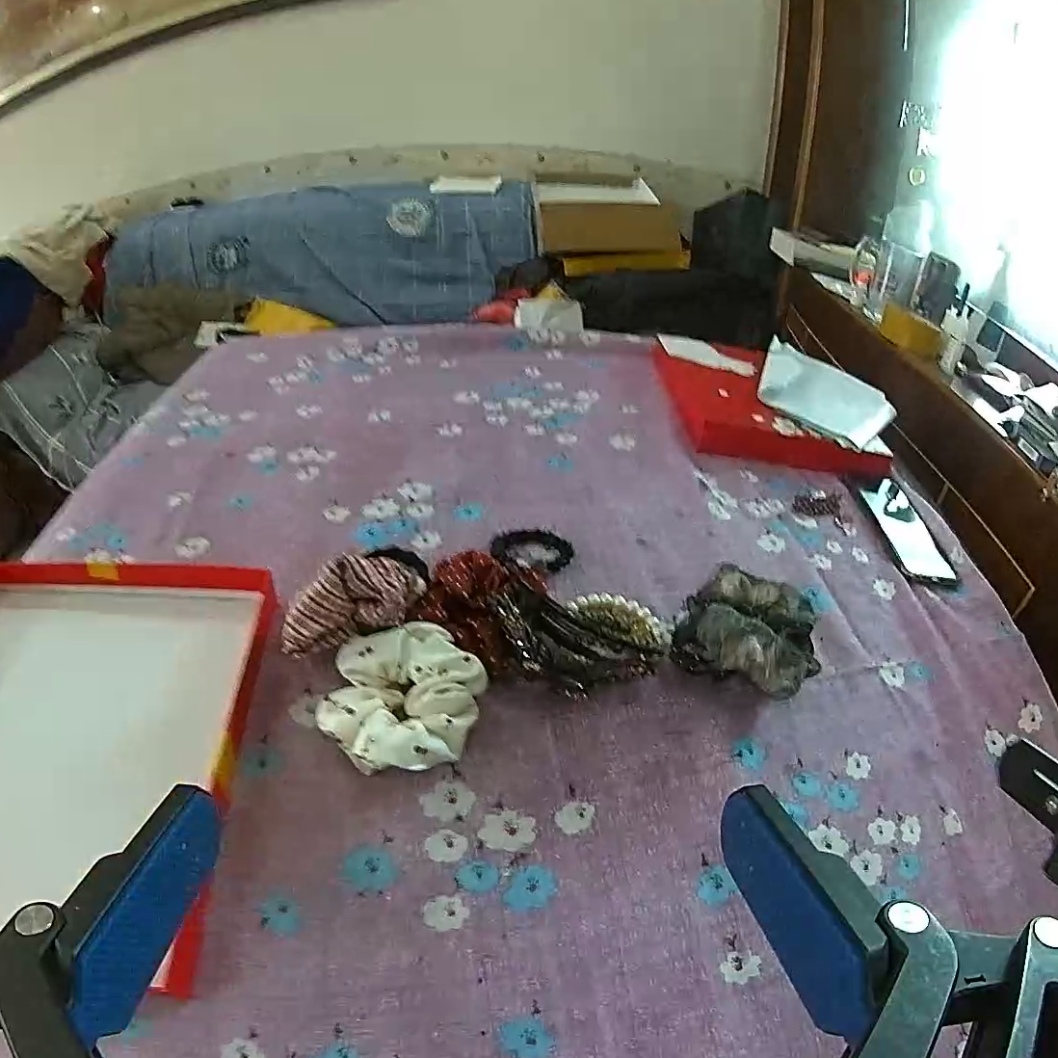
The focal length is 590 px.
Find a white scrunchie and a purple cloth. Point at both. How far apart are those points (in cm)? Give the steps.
White scrunchie: at (388, 724), depth ≈ 29.1 cm
Purple cloth: at (516, 954), depth ≈ 24.0 cm
Gap in the image plane ≈ 11.8 cm
Depth gap = 29.1 - 24.0 = 5.1 cm
Straight-line distance = √(gap in the image plane² + depth gap²) = √(11.8² + 5.1²) = 12.9 cm
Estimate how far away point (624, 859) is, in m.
0.272
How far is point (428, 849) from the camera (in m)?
0.276
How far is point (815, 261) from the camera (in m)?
0.939
